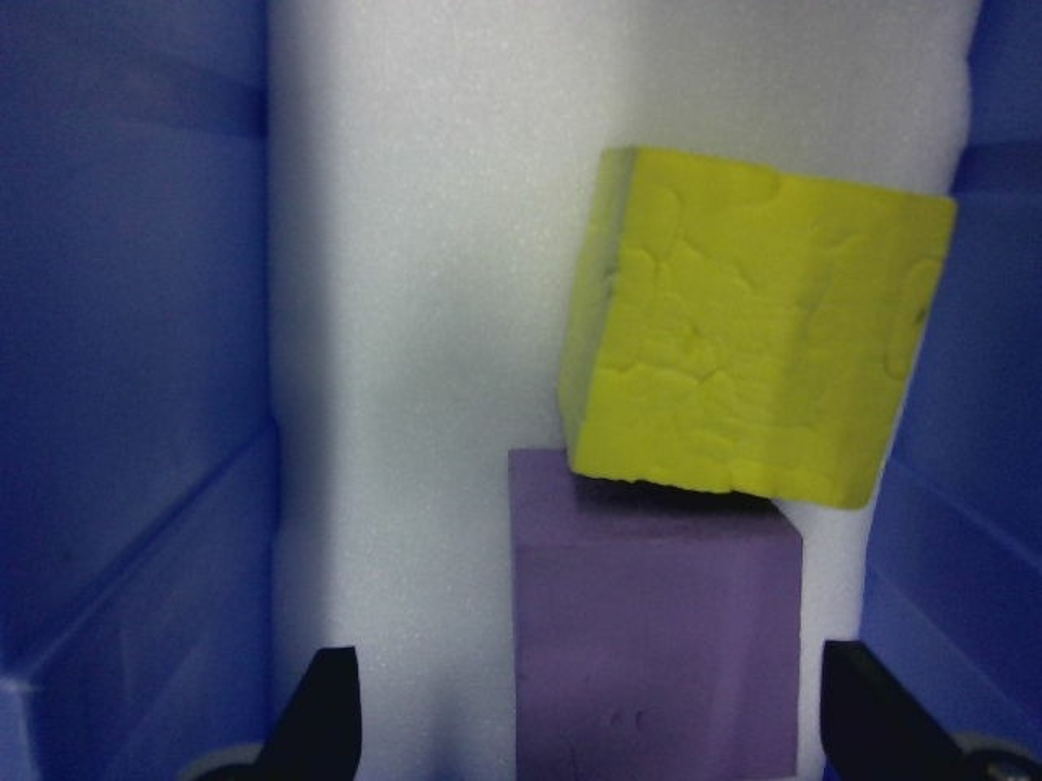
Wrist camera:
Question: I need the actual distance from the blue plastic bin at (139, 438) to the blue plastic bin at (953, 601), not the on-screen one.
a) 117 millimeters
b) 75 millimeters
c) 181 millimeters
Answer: c)

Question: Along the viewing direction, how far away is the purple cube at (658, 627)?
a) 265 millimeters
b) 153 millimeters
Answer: b)

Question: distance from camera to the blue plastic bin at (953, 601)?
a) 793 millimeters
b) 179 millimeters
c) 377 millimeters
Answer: b)

